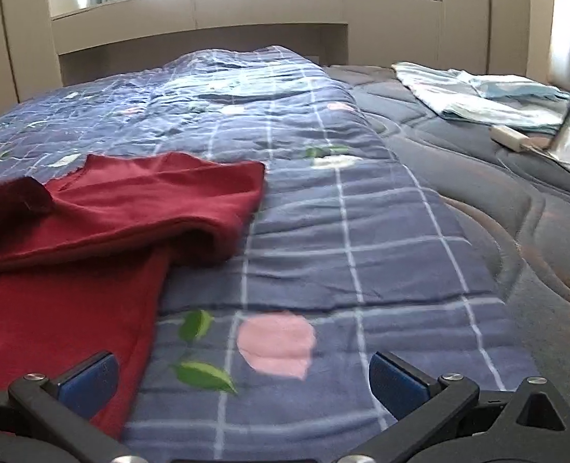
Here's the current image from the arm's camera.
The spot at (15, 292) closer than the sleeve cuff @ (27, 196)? Yes
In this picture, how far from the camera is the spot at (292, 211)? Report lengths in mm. Approximately 300 mm
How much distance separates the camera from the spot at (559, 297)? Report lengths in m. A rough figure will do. Approximately 0.25 m
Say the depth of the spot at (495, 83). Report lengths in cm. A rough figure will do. Approximately 83 cm
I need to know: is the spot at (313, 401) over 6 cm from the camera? Yes
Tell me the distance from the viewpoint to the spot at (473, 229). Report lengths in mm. Approximately 339 mm
